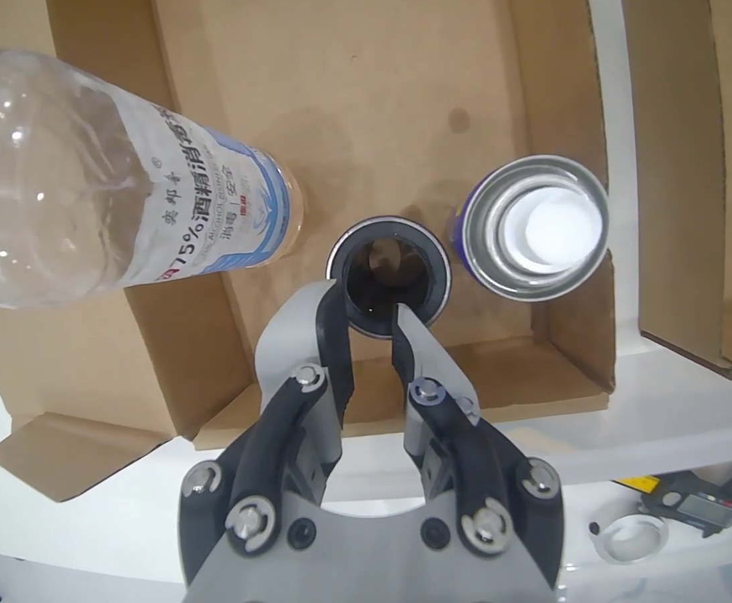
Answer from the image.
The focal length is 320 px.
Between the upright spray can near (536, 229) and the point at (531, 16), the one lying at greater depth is the point at (531, 16).
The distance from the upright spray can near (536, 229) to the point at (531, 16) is 13cm.
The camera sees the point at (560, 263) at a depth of 8cm.
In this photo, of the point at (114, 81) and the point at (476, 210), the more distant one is the point at (114, 81).
